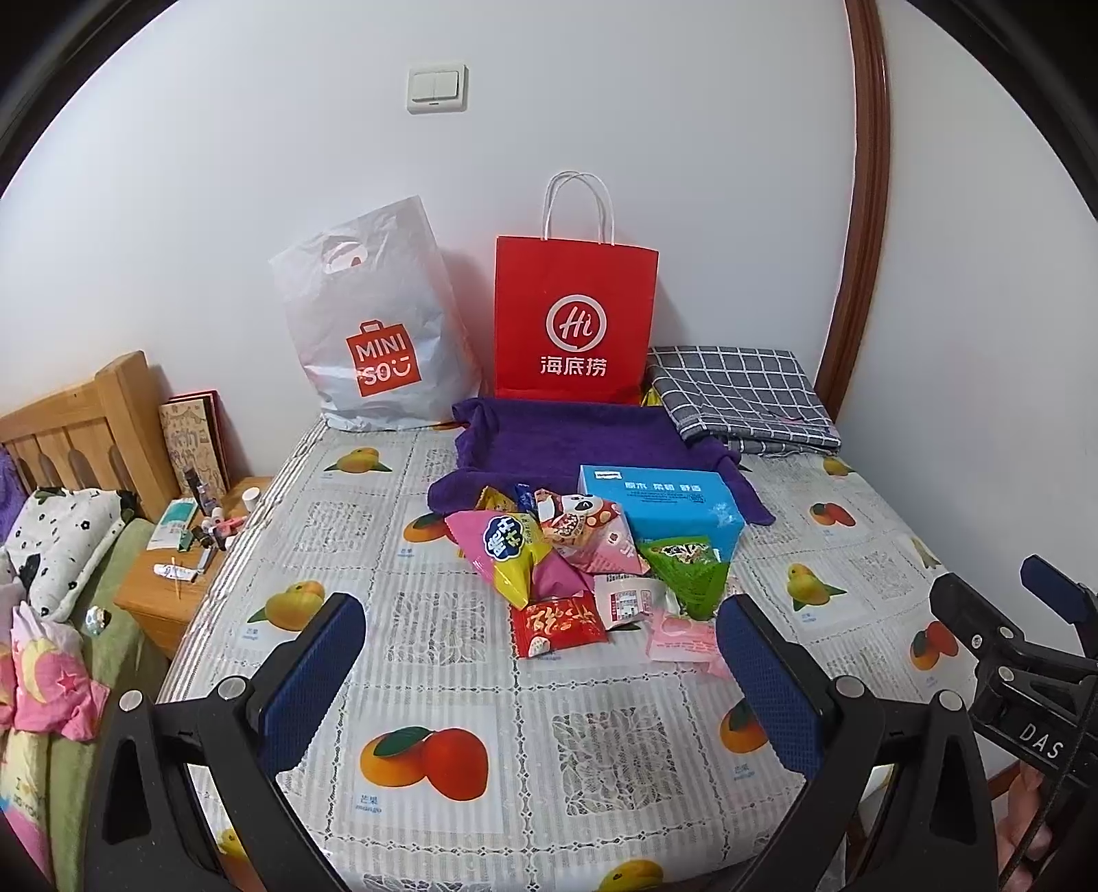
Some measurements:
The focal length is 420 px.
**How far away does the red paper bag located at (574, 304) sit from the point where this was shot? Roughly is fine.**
Close to 54 cm.

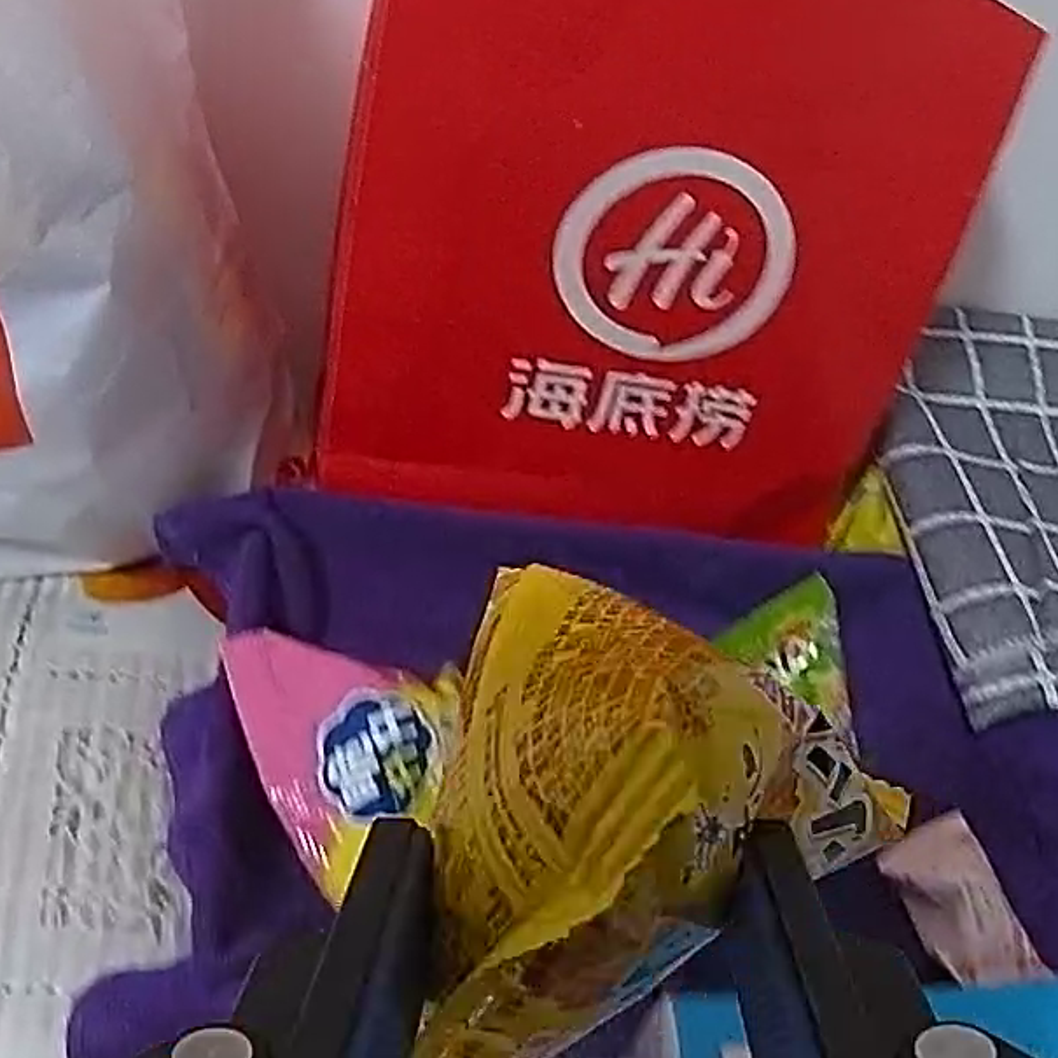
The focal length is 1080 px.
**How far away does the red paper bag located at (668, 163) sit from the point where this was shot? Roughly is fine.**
Close to 33 cm.

